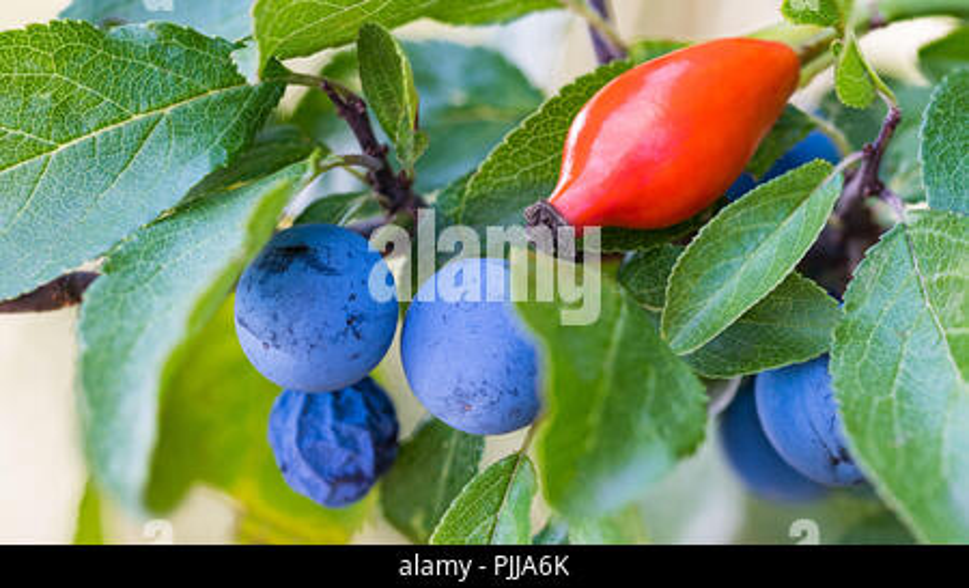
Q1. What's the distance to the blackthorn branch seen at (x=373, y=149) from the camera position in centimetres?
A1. 11.9 centimetres

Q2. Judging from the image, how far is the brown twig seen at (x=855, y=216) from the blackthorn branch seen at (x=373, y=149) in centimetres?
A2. 4.5 centimetres

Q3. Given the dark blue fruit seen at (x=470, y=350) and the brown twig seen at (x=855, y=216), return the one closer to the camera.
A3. The dark blue fruit

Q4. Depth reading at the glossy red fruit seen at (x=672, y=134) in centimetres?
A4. 10.3 centimetres

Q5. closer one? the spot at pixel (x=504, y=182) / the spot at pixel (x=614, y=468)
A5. The spot at pixel (x=614, y=468)

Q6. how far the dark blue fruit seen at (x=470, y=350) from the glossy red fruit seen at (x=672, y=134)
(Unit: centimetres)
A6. 2.1 centimetres

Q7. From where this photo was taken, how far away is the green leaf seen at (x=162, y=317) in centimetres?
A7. 9.2 centimetres

